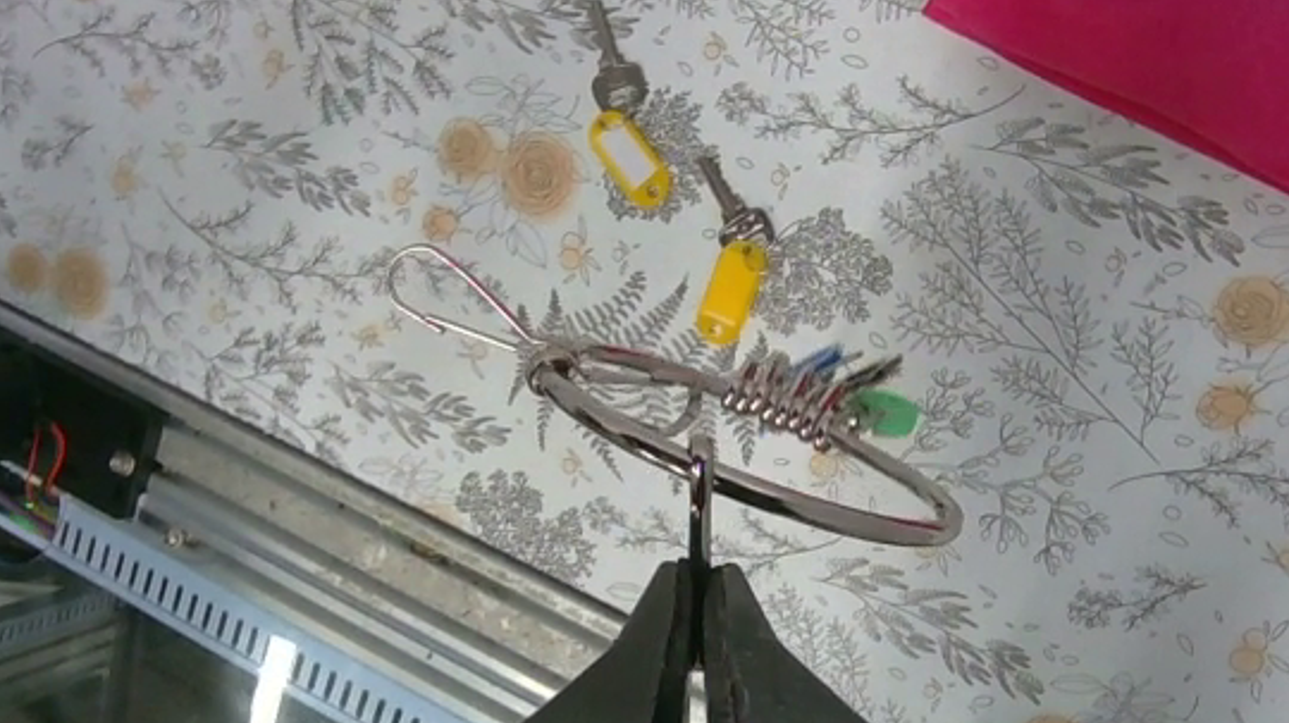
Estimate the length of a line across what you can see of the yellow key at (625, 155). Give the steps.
Physical size ~ 5.0 cm
Endpoints: (597, 118), (663, 203)
Size in pixels = sqrt((663 - 597)**2 + (203 - 118)**2) = 108 px
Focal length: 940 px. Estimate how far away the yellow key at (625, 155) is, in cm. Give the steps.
Depth = focal length * physical size / size in pixels = 940 * 5.0 / 108 = 43.5 cm
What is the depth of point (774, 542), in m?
0.438
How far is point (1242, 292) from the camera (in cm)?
37.3
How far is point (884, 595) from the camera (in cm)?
42.7
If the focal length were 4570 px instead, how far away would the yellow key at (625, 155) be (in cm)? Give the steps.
Depth = focal length * physical size / size in pixels = 4570 * 5.0 / 108 = 211.6 cm
